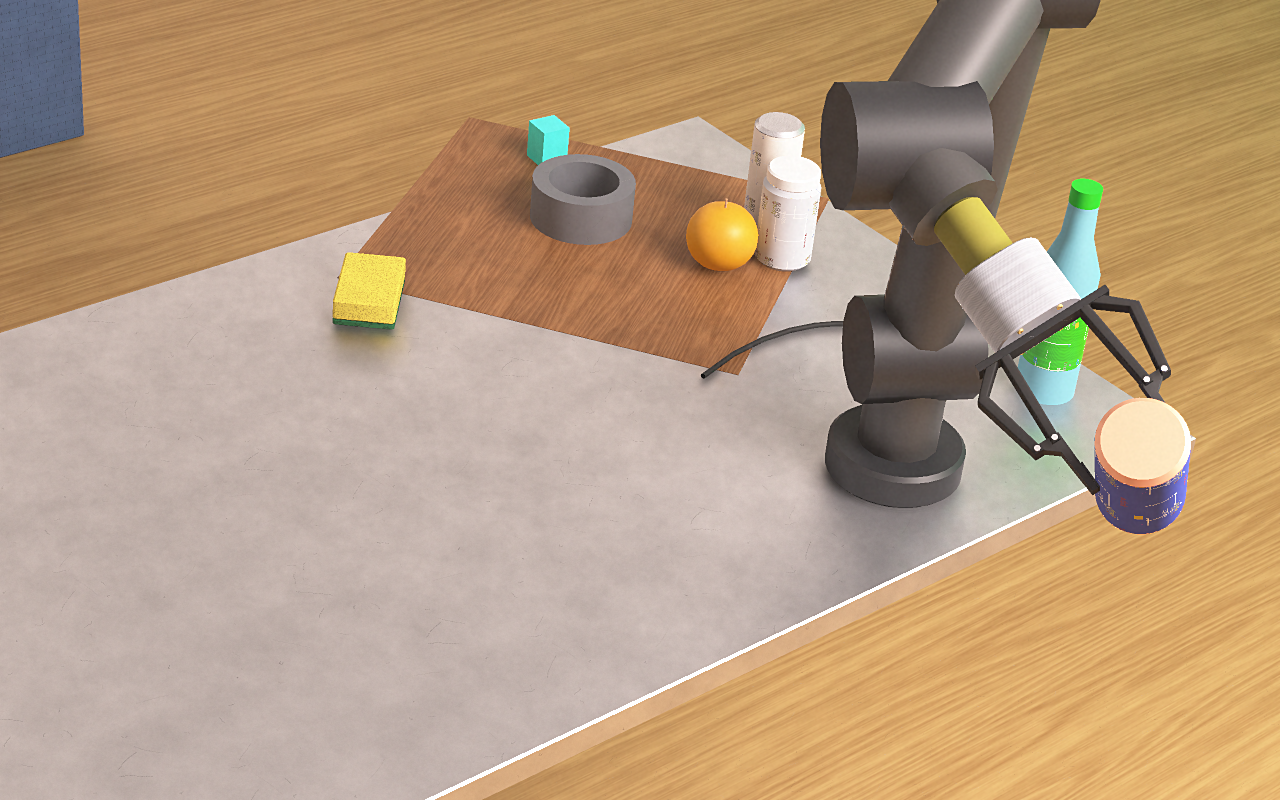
The distance from the camera to the spot at pixel 565,196 is 2.63 m.
The distance from the camera to the jar at pixel 788,213 is 2.58 m.
The distance from the camera to the spot at pixel 157,673 is 2.03 m.
The distance from the camera to the sponge at pixel 369,291 is 2.48 m.
The distance from the camera to the block at pixel 547,139 is 2.75 m.
The distance from the camera to the spot at pixel 851,145 is 1.87 m.
In this image, the depth of the spot at pixel 748,414 is roughly 2.41 m.
In this image, the depth of the spot at pixel 651,244 is roughly 2.65 m.
